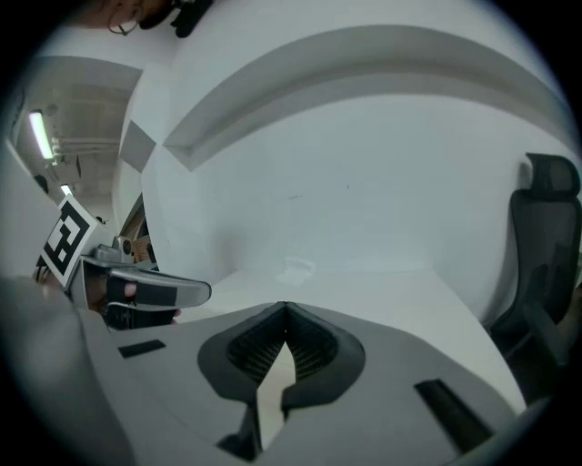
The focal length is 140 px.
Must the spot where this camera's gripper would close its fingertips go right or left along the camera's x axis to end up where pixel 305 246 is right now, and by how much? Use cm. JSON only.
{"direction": "right", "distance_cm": 4.9}

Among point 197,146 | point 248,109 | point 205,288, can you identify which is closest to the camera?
point 205,288

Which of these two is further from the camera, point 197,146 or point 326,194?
point 197,146

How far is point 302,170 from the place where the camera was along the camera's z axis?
33.5cm

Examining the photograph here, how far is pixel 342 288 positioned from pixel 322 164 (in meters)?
0.32

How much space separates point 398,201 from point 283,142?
327mm

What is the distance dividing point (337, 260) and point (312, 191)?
0.672ft

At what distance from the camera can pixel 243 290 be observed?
0.40 metres

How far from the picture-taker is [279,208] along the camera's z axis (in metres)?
0.39

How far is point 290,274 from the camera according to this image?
1.464 feet

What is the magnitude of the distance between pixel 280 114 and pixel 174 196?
493mm

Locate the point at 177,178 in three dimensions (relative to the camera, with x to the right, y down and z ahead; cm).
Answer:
(-46.8, -22.8, 45.1)

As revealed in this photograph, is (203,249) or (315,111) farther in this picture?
(203,249)

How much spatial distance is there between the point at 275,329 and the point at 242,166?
43.6 centimetres

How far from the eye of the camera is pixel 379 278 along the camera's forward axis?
334 millimetres

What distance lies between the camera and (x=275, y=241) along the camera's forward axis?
1.420ft

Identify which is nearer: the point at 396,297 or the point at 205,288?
the point at 205,288

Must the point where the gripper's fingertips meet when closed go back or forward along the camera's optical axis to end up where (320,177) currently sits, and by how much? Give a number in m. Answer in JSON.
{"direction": "forward", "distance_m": 0.218}

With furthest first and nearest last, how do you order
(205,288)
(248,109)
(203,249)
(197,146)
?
(203,249)
(197,146)
(248,109)
(205,288)

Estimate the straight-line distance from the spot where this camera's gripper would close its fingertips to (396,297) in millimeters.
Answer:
306

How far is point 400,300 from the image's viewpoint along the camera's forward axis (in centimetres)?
24.1

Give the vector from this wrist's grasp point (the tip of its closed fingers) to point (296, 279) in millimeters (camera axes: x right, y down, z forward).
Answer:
(23, 93, 319)

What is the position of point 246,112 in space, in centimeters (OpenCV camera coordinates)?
(-13.4, -36.9, 32.6)

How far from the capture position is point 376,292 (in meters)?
0.29

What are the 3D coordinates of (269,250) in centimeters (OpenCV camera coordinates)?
(-7.1, 5.6, 45.0)

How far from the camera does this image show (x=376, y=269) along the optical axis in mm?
341

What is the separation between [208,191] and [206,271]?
357 millimetres
